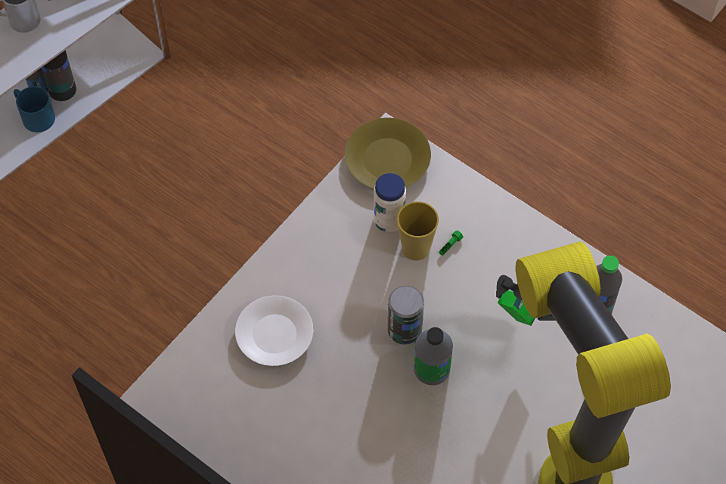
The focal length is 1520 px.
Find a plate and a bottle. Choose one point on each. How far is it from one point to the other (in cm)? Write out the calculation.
Plate: pixel (274, 330), depth ≈ 288.7 cm
Bottle: pixel (432, 356), depth ≈ 274.2 cm
Gap across the image ≈ 29.7 cm
Depth gap = 288.7 - 274.2 = 14.5 cm
Distance = √(gap across the image² + depth gap²) = √(29.7² + 14.5²) = 33.1 cm
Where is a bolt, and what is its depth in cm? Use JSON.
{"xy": [451, 242], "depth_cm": 296.8}
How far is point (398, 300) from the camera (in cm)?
278.6
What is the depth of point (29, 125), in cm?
413.8
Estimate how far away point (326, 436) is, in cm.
278.8
